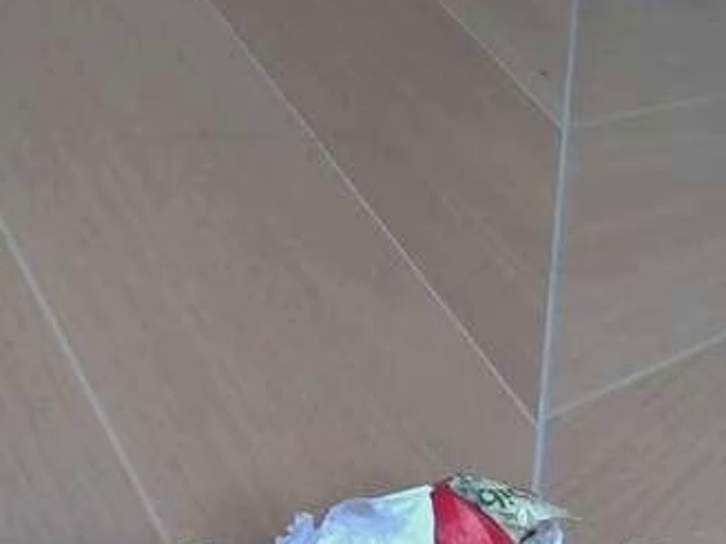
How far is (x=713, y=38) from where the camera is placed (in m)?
0.60

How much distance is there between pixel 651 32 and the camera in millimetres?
577

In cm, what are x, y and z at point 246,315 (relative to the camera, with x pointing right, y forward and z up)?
(-4.2, 31.8, -1.6)

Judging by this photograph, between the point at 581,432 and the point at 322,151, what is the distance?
16.8cm

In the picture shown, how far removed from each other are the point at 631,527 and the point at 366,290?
134mm

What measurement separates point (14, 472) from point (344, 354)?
0.393ft

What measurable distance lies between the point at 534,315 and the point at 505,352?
0.095ft

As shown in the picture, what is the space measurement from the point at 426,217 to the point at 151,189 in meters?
0.12

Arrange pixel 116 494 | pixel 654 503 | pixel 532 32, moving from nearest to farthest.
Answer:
pixel 116 494 < pixel 654 503 < pixel 532 32

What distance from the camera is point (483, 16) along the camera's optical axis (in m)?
0.52

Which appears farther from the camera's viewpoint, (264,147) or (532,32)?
(532,32)

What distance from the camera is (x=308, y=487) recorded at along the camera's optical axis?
0.905 ft

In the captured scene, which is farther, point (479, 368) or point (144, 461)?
point (479, 368)

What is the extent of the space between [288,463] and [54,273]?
107 mm

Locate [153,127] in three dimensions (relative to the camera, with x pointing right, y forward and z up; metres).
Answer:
(-0.087, 0.372, 0.060)

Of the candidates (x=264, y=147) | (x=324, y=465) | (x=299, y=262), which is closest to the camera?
(x=324, y=465)

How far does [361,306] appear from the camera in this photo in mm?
337

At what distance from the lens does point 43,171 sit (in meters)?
0.34

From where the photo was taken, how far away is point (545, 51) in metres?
0.52

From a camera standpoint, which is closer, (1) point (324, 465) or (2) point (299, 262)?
(1) point (324, 465)

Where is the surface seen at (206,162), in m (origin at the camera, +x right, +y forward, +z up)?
(-0.065, 0.367, 0.045)

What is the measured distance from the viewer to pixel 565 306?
0.37 m

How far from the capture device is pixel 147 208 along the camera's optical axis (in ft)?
1.11
